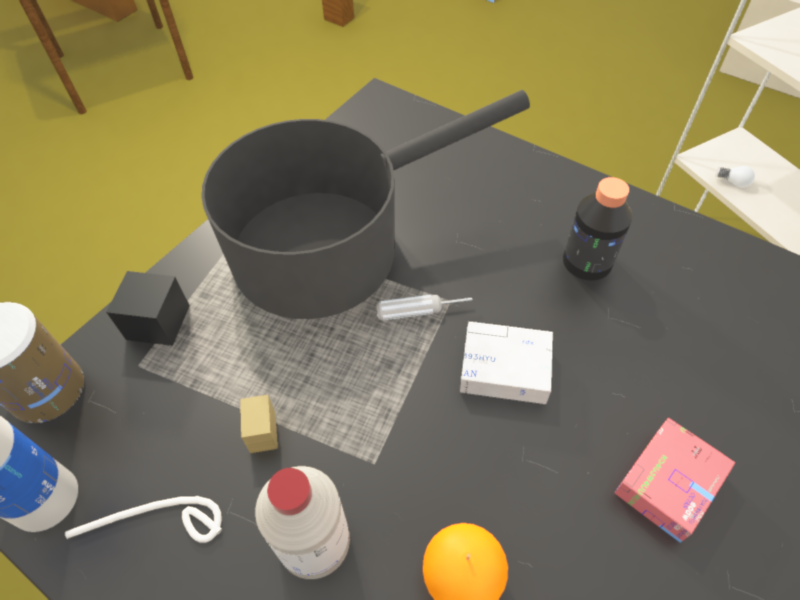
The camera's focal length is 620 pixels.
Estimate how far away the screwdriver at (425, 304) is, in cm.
68.5
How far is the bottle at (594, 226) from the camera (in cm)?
64.3
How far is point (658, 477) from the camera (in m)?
0.55
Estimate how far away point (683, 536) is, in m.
0.53
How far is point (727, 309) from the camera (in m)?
0.68
